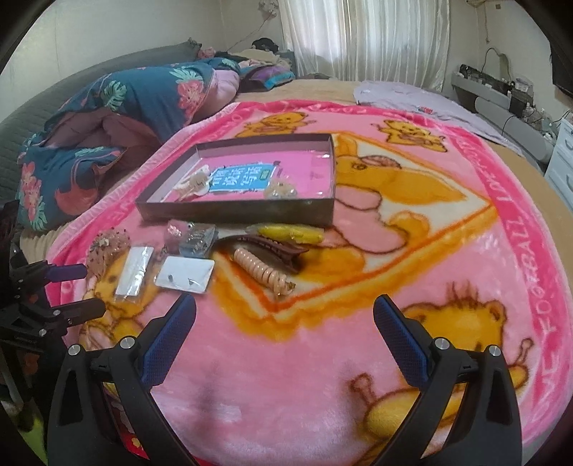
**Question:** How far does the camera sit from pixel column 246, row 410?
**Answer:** 0.130 m

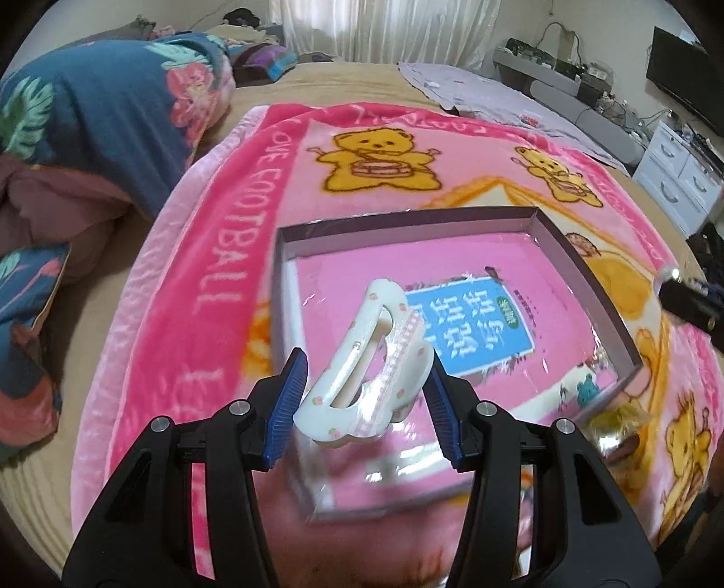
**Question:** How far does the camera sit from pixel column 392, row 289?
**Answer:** 0.124 m

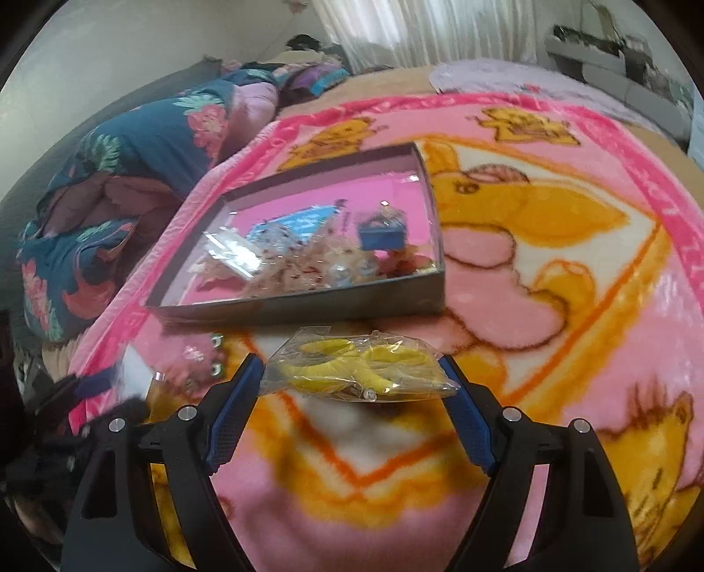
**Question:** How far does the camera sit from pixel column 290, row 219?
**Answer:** 0.314 m

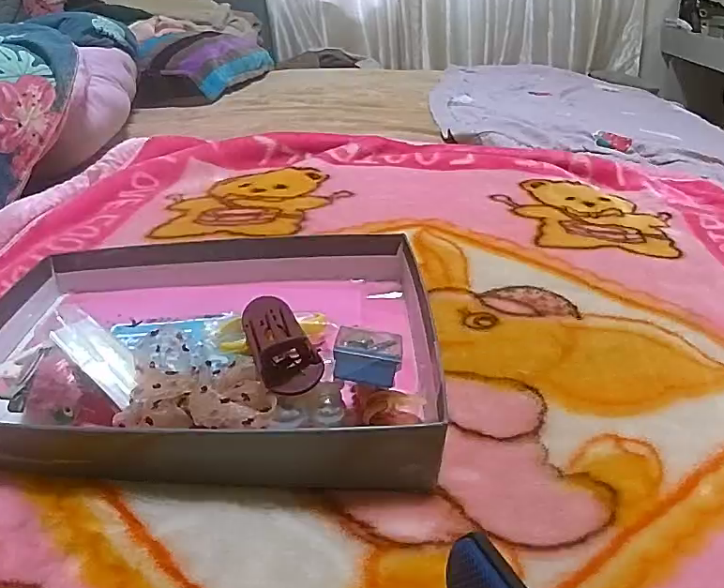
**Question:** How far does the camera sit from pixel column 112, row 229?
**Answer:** 0.578 m

